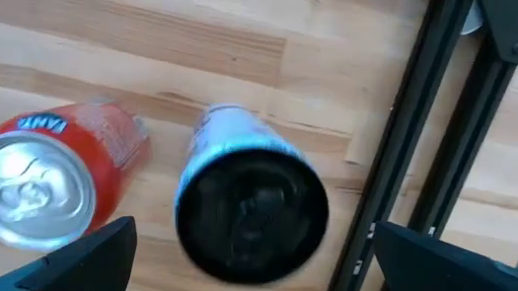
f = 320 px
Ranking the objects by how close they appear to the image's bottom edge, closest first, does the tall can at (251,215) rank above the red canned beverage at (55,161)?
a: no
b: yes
b

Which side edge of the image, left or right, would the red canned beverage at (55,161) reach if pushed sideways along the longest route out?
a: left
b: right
b

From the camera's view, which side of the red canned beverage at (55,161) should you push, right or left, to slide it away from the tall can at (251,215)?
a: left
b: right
b

